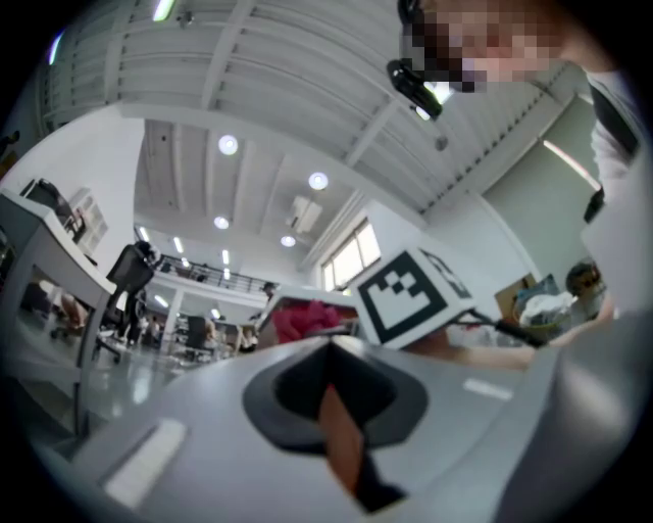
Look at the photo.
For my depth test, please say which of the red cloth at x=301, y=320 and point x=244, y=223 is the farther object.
Point x=244, y=223.
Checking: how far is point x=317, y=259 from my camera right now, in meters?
6.713 meters.
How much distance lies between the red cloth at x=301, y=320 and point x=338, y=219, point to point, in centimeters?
517.5 centimeters.
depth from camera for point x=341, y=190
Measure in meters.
4.972 meters.
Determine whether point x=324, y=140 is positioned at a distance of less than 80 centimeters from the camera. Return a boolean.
False
